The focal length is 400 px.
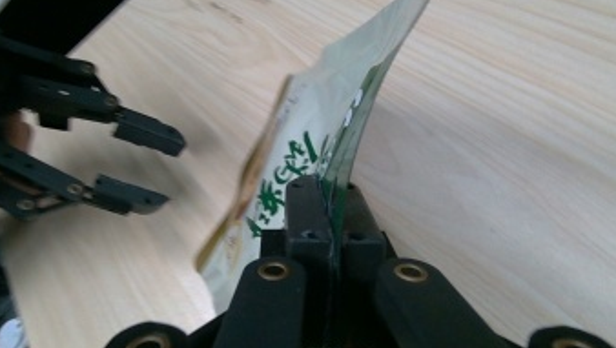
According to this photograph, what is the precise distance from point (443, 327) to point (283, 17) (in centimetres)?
28.6

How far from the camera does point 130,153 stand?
292 mm

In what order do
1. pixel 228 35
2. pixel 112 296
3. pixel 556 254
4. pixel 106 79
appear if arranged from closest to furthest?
pixel 556 254 → pixel 112 296 → pixel 228 35 → pixel 106 79

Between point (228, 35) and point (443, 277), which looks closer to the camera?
point (443, 277)

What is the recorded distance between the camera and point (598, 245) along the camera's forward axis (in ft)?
0.566

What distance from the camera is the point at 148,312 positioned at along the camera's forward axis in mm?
225

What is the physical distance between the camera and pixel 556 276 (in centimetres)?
17.2

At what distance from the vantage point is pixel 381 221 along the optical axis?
0.206m

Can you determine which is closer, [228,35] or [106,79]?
[228,35]

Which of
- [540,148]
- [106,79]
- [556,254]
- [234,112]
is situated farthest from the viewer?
[106,79]

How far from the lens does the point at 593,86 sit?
0.667 ft

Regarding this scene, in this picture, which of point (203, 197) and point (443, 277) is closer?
point (443, 277)

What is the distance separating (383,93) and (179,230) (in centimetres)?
15.1

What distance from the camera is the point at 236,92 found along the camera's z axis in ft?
0.930

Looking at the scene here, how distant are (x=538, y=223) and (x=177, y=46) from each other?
0.293 meters

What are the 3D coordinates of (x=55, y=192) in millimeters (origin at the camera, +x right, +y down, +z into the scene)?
(-127, 9, 189)

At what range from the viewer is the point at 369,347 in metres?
0.080

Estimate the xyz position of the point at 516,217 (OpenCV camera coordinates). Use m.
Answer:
(0.094, 0.020, 0.187)

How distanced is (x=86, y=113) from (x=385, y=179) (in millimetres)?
171

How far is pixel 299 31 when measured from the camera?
289mm

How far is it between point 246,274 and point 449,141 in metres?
0.171

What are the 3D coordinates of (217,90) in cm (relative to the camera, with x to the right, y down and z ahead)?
(-6.8, -6.2, 29.1)

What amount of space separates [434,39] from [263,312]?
0.751ft
